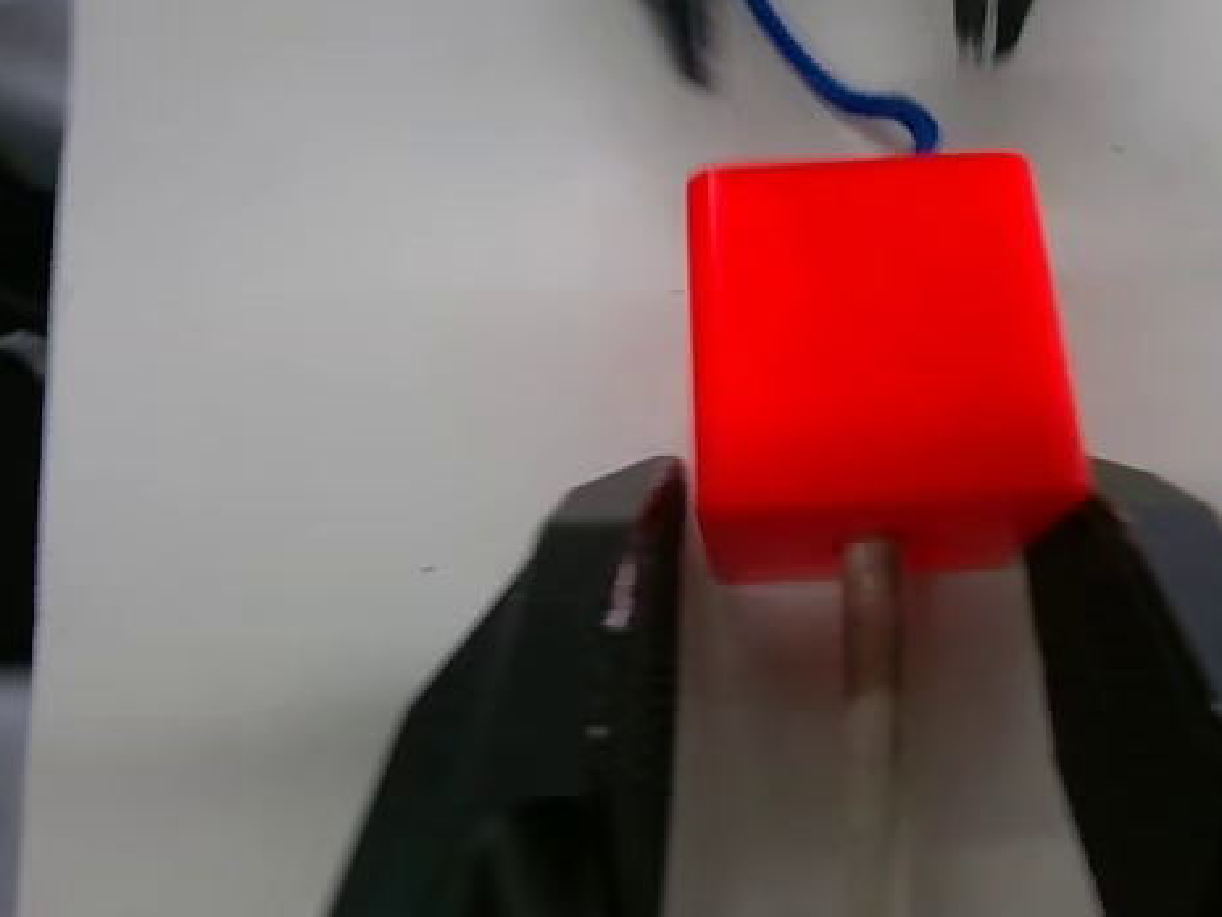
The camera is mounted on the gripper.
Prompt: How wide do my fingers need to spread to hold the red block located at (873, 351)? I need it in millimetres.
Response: 29 mm.

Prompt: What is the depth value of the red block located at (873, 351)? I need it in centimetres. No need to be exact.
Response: 8 cm.

